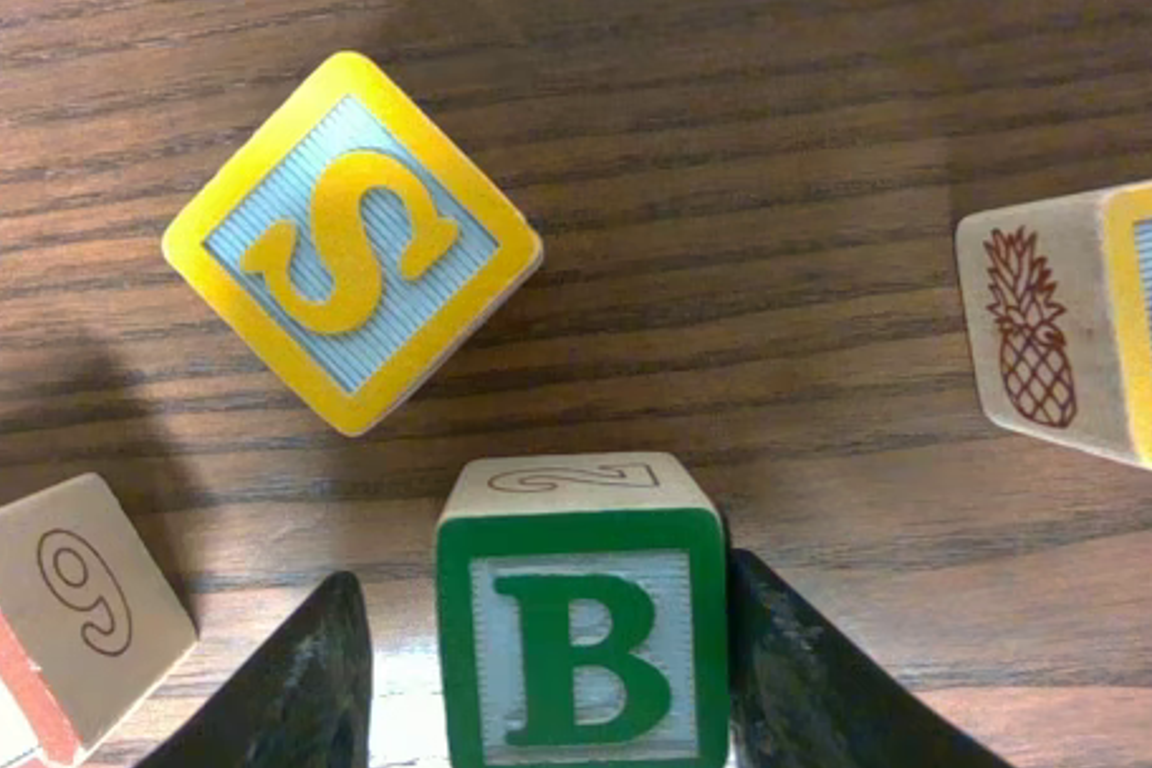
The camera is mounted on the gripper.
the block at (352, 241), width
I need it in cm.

3.0 cm.

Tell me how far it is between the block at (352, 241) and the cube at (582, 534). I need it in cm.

3.8 cm.

